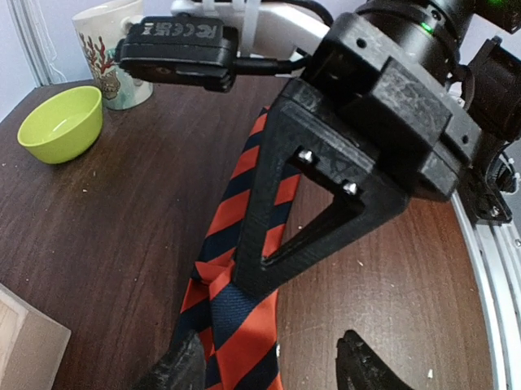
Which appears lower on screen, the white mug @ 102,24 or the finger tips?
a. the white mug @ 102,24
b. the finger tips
b

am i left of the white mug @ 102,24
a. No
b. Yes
a

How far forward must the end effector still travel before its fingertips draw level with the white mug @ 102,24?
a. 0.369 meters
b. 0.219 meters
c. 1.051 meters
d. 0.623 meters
b

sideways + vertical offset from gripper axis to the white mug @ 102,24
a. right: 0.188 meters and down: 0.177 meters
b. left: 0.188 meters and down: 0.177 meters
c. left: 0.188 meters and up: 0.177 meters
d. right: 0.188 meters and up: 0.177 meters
c

